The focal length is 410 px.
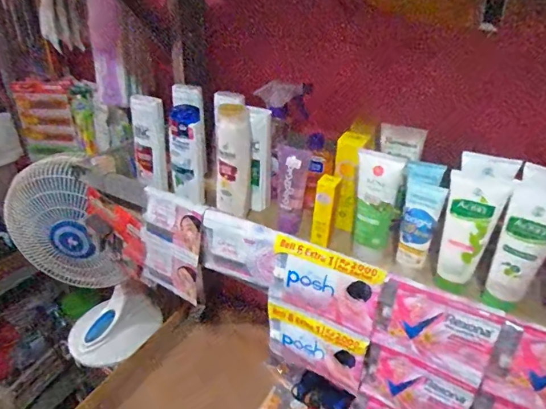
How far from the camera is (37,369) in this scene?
138.1 centimetres

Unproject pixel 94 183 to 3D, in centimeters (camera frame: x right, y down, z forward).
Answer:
(-28.7, -3.4, 64.3)

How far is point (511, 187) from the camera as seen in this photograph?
18.06 inches

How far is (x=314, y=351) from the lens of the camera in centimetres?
52.3

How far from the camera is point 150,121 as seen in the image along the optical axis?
645mm

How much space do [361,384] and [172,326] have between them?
581 millimetres

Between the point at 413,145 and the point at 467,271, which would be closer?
the point at 467,271

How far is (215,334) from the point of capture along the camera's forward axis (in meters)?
0.958

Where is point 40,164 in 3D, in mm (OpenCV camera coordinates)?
(-519, -90, 885)

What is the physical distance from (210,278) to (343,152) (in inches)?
23.50

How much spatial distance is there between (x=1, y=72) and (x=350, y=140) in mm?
1068

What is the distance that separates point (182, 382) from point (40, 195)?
0.511 metres

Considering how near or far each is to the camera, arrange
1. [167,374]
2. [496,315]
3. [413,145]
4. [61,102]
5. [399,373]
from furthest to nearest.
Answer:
1. [61,102]
2. [167,374]
3. [413,145]
4. [399,373]
5. [496,315]

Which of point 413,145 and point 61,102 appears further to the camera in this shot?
point 61,102

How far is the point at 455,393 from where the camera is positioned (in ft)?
1.434

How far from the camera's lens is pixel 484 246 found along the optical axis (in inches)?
19.00

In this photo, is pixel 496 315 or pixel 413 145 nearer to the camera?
pixel 496 315

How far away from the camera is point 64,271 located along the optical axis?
3.189ft

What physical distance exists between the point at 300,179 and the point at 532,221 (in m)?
0.285

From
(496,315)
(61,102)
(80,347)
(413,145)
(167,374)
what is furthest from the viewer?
(80,347)

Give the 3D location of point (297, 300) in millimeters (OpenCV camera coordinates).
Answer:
(29, 117, 506)

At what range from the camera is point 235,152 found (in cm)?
59.5

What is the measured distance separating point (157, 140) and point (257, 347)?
20.79 inches
